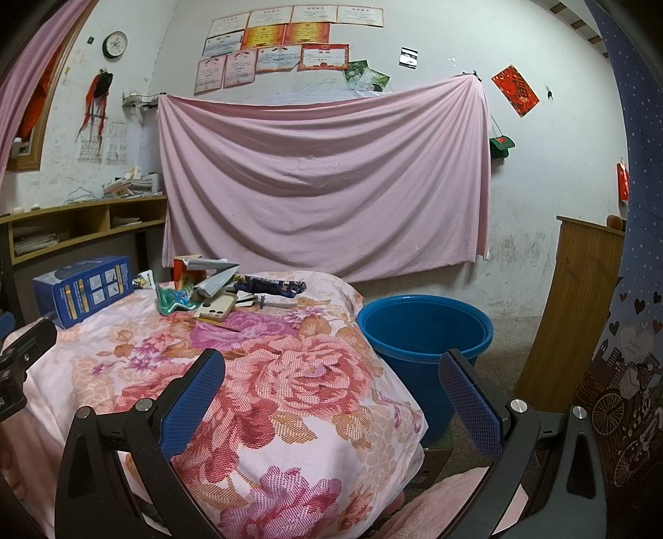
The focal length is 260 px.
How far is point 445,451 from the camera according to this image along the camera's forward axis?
0.40 meters

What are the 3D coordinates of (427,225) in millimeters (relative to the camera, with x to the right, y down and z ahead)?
(499, -254, 1204)

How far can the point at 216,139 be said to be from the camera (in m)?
1.12

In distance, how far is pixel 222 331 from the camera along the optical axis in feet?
0.93

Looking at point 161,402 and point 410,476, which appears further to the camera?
point 410,476

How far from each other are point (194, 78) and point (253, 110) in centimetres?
57.5

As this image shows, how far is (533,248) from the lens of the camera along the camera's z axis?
1266mm

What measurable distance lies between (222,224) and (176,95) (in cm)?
88.5

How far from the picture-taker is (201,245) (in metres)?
1.22

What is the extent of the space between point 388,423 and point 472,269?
4.584 feet

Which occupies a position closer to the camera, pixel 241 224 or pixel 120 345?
pixel 120 345

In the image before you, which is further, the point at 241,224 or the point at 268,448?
the point at 241,224

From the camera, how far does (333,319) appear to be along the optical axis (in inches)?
13.60

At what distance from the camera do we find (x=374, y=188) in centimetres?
119.6

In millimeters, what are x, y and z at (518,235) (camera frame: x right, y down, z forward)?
(1179, -254, 1254)

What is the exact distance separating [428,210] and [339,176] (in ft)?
1.55

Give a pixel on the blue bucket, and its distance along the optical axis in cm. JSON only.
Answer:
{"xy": [422, 332], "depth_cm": 55.9}

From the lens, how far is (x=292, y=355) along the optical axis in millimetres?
249
